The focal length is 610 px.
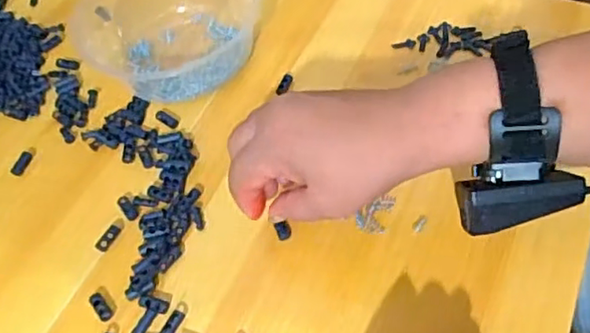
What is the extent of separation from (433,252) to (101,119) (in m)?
0.270

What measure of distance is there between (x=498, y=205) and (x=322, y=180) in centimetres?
10.1

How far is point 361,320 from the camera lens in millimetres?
368

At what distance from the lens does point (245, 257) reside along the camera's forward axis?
405 mm

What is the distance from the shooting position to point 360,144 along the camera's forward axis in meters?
0.315

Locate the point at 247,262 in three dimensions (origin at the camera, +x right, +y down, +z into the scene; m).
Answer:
(-0.030, 0.062, 0.403)

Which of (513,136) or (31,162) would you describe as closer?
(513,136)

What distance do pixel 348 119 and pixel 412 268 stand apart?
11.6 cm

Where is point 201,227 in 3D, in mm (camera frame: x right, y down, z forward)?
(-61, 40, 420)

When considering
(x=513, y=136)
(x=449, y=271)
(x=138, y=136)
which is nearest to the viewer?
(x=513, y=136)

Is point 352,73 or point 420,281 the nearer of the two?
point 420,281

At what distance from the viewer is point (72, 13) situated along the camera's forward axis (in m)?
0.552

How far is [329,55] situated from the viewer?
48.8 cm

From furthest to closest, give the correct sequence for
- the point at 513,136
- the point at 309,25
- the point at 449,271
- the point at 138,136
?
the point at 309,25 → the point at 138,136 → the point at 449,271 → the point at 513,136

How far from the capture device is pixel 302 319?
37.5cm

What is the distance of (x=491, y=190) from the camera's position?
329mm

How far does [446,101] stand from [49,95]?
33.4 centimetres

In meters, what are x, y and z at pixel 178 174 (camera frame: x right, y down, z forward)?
(-0.080, 0.005, 0.437)

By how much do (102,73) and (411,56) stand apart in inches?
9.82

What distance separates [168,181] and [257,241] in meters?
0.079

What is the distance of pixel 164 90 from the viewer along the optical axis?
0.475 m

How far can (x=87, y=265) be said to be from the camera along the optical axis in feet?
1.362

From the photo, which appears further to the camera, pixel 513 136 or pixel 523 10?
pixel 523 10
